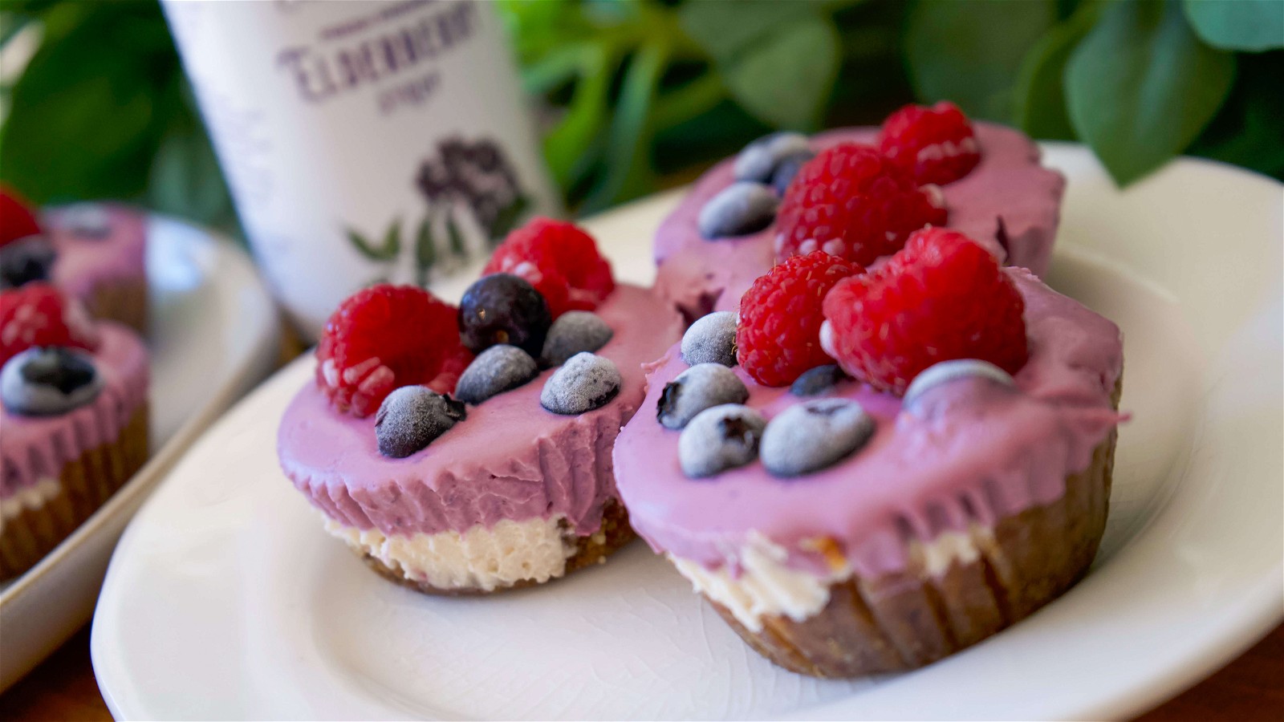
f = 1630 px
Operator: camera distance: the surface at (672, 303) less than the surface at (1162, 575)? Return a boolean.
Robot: false
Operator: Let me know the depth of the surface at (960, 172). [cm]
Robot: about 27.7cm
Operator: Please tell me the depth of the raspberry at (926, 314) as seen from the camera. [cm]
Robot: about 19.6cm
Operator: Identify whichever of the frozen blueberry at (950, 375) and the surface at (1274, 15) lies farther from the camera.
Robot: the surface at (1274, 15)
